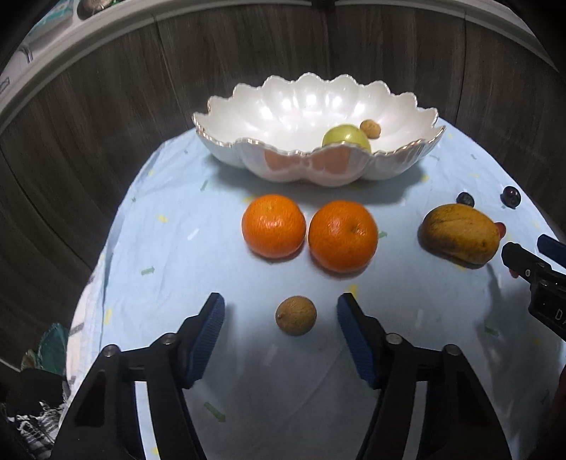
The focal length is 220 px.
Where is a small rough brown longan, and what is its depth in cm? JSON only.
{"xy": [295, 315], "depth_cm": 11.2}
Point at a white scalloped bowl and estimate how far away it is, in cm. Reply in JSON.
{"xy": [270, 130], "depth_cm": 28.3}
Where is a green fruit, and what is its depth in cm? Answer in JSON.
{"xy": [342, 133], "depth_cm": 17.2}
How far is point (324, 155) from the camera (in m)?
0.129
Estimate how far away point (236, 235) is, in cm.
17.3
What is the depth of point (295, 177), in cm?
16.5
